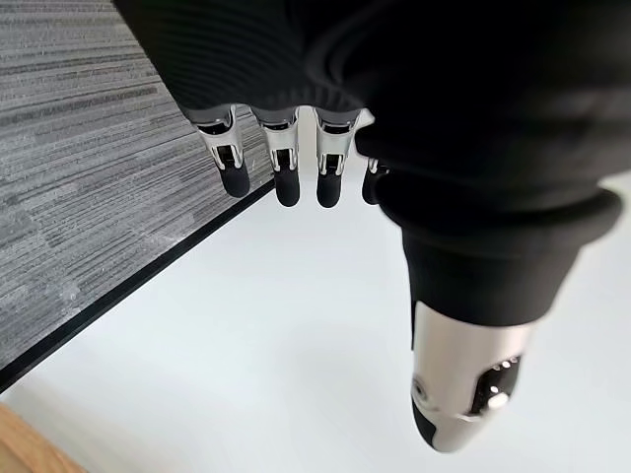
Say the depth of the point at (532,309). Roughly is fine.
62 millimeters from the camera.
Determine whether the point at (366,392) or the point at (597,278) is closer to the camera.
The point at (366,392), it seems.
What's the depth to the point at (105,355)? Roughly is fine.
It's roughly 519 millimeters from the lens.
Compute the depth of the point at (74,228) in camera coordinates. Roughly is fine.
Roughly 550 millimeters from the viewpoint.
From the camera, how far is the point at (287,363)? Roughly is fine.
Estimated at 494 millimeters.
